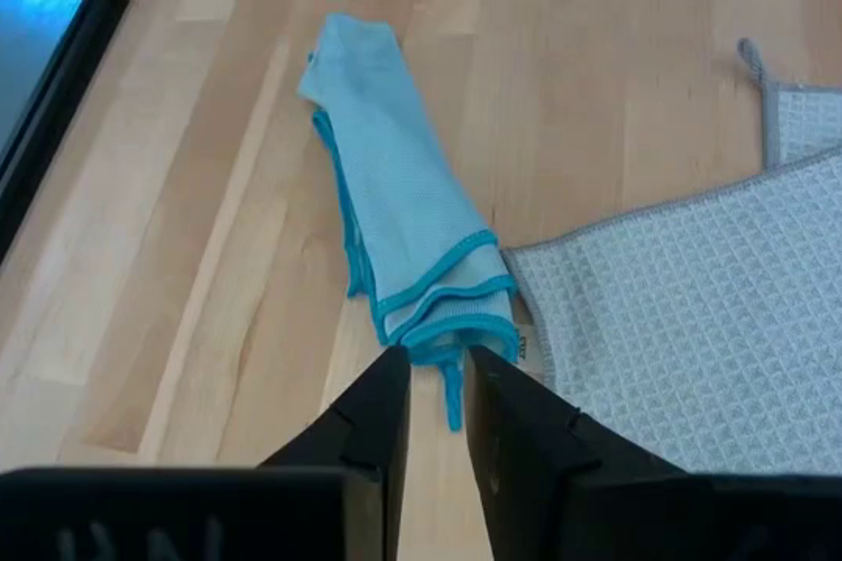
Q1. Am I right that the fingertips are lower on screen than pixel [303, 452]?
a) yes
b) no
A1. b) no

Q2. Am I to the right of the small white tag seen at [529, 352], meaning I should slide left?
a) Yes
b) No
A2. b) No

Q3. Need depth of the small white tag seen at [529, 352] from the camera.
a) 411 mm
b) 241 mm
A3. b) 241 mm

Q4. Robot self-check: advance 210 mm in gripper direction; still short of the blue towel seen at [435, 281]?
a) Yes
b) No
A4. b) No

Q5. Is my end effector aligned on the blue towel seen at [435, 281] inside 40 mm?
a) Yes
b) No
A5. a) Yes

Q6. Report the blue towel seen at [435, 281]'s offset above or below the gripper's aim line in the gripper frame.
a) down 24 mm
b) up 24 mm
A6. a) down 24 mm

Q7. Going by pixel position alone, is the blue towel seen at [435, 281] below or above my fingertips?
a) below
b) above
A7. b) above

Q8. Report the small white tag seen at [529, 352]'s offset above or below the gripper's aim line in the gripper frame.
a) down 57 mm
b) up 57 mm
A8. a) down 57 mm

